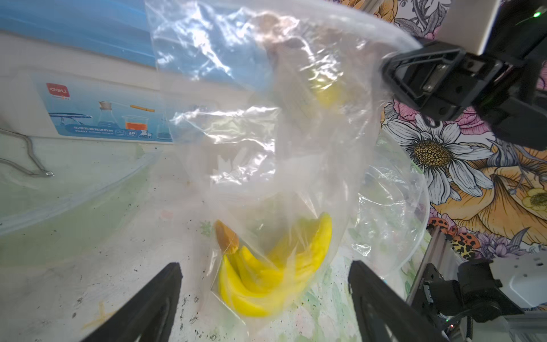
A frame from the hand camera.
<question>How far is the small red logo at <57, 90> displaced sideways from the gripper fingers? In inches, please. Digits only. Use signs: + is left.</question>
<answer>8.8</answer>
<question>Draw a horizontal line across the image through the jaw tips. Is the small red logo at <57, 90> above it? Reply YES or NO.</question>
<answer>YES</answer>
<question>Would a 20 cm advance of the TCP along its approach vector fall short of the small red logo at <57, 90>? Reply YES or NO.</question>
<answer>NO</answer>
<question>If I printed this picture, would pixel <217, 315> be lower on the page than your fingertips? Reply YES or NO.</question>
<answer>YES</answer>
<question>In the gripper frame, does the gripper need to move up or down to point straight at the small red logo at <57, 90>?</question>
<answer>up</answer>
